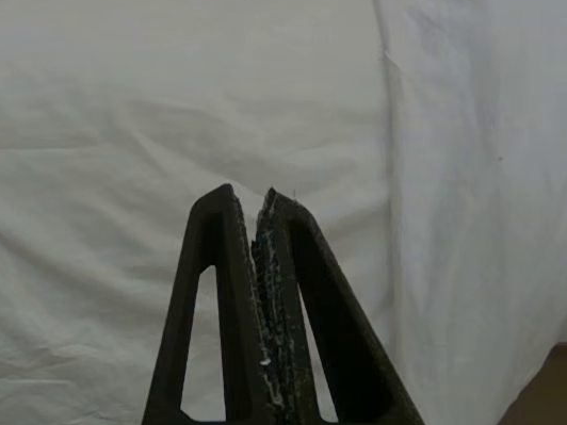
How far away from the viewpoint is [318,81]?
0.54 m

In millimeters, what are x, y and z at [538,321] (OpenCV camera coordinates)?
(181, 79, 518)

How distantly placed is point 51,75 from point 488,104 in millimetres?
321

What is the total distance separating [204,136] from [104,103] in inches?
3.08

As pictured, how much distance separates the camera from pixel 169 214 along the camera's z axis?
0.52 m

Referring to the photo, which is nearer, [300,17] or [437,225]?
[437,225]

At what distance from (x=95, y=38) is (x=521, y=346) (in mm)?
397

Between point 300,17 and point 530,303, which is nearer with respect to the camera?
point 530,303

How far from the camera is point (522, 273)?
50.4 centimetres

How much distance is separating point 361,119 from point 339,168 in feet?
0.14

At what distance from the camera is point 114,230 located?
0.51 metres

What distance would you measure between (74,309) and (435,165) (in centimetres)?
29.1

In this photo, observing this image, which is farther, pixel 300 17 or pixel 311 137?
pixel 300 17

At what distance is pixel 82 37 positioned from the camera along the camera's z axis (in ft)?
1.74

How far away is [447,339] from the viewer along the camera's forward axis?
506mm

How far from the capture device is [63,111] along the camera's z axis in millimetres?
504

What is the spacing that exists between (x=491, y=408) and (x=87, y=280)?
1.055ft

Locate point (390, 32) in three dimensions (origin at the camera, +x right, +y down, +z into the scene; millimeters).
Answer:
(79, -138, 550)

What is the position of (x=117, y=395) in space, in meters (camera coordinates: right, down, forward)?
(-0.136, 0.148, 0.540)

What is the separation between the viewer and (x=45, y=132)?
502 mm

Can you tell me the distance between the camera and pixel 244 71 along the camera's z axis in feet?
1.74
